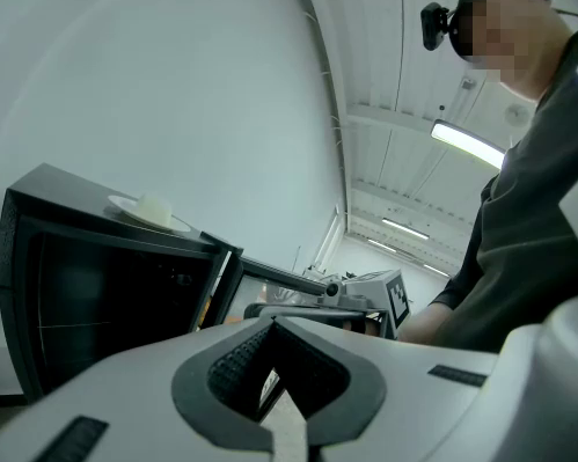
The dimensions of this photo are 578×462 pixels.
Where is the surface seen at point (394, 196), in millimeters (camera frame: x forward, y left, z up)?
(3368, -2200, 710)

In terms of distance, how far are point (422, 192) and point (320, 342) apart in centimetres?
384.2

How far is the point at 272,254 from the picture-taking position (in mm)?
1885

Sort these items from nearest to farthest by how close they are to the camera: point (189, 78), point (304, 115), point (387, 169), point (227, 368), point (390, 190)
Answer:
point (227, 368) → point (189, 78) → point (304, 115) → point (387, 169) → point (390, 190)

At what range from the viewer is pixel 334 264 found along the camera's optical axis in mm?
5064

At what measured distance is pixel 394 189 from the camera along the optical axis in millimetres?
3277

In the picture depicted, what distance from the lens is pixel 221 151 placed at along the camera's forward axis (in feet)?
2.868

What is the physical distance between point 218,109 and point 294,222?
152.2 cm

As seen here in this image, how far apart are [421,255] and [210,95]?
6.021 meters

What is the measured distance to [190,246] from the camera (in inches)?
11.41

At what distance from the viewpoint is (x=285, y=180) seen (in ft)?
5.180

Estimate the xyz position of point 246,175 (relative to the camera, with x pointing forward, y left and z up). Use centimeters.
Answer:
(112.1, 28.5, 37.7)

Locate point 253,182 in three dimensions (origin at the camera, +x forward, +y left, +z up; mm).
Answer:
(1210, 255, 352)

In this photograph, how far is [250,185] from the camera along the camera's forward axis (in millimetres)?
1203

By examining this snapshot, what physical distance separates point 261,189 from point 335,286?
1.201m

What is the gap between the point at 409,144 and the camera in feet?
6.665

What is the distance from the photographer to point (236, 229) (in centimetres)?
123.6

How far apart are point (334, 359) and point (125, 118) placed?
82.5cm

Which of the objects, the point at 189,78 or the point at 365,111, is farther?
the point at 365,111

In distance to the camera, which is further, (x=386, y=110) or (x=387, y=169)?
(x=387, y=169)

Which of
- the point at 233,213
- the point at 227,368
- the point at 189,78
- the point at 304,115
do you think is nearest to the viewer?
the point at 227,368

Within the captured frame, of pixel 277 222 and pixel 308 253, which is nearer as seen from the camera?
pixel 277 222

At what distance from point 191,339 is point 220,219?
3.509 ft
